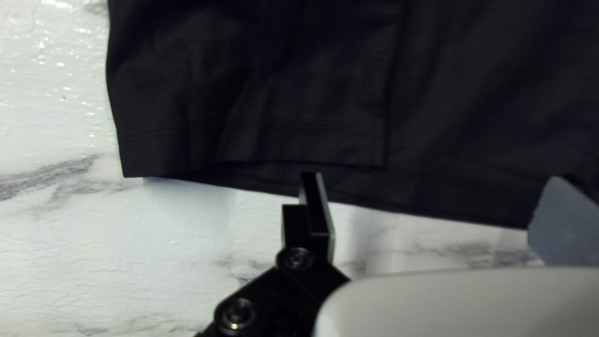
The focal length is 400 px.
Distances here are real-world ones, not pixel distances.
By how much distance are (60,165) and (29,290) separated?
93 millimetres

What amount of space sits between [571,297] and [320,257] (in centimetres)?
5.4

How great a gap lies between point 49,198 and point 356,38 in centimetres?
20.3

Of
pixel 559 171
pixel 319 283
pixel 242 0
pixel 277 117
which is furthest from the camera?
pixel 559 171

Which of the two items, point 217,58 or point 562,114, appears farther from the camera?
point 562,114

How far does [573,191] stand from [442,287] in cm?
8.8

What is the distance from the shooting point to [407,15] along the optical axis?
0.219 m

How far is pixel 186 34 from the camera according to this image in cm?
19.1

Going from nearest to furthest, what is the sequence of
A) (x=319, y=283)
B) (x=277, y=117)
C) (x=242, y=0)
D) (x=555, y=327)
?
(x=555, y=327), (x=319, y=283), (x=242, y=0), (x=277, y=117)

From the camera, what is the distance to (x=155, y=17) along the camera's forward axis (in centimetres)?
18.6

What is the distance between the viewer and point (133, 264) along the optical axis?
247mm

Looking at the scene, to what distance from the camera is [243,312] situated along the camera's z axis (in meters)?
0.094

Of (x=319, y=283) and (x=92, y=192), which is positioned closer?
(x=319, y=283)

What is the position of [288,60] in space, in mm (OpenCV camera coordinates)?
(-6, -58, 214)

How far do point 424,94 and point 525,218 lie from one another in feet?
0.342

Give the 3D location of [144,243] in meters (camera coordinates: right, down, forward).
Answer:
(-0.099, 0.048, 0.244)

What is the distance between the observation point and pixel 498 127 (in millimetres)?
240

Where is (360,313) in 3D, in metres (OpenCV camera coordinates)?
(0.011, 0.027, 0.074)

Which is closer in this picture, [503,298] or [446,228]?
[503,298]

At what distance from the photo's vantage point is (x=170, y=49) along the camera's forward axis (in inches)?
7.50

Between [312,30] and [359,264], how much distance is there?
14.7 centimetres

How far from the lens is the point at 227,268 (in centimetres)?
25.4

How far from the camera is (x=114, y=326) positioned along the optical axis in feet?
0.850
